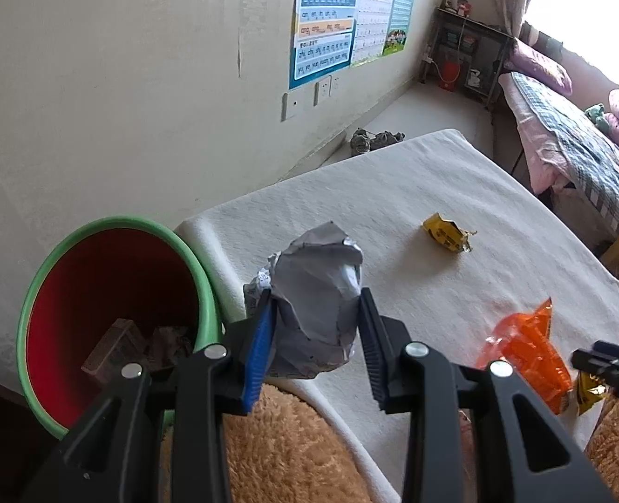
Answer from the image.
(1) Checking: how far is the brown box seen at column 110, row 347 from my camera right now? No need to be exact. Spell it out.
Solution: thirty centimetres
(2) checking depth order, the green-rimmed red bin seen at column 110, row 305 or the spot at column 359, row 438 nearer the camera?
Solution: the spot at column 359, row 438
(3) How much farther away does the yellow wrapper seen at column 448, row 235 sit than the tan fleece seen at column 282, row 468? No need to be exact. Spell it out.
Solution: eighteen centimetres
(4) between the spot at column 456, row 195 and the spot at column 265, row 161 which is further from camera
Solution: the spot at column 265, row 161
